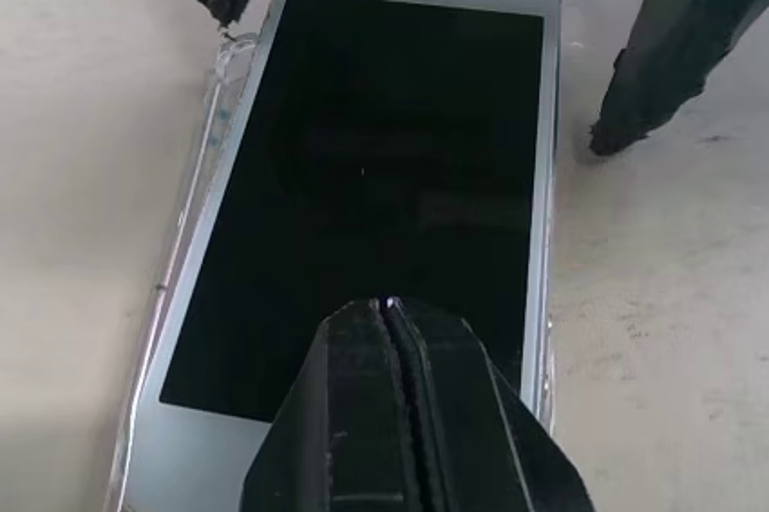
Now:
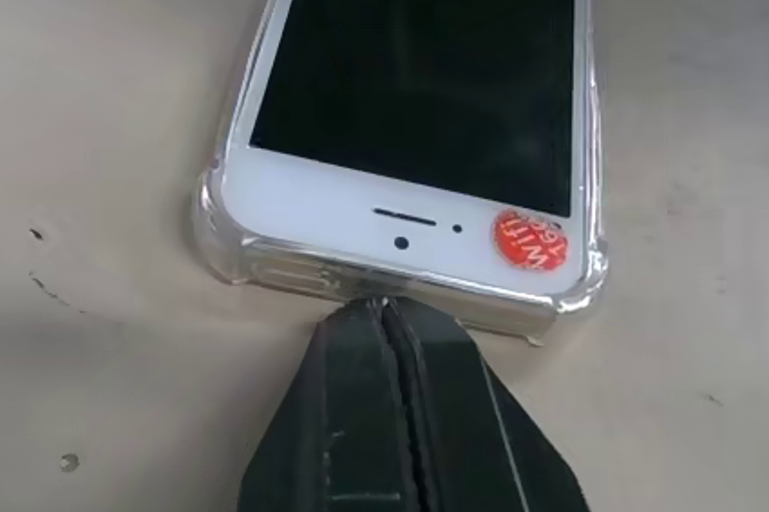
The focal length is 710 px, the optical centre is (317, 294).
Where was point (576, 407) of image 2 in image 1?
out of view
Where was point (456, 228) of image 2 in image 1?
hidden
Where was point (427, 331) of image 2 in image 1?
on the gripper
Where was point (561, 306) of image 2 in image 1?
hidden
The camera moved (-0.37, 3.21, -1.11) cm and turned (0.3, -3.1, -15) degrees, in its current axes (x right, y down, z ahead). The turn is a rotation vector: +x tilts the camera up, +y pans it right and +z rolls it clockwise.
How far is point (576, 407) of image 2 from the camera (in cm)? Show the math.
Same point in image 1: out of view, so can't triangulate
Estimated depth ≈ 10.0 cm
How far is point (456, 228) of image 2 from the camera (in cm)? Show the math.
Same point in image 1: hidden, so can't triangulate
Estimated depth ≈ 10.7 cm
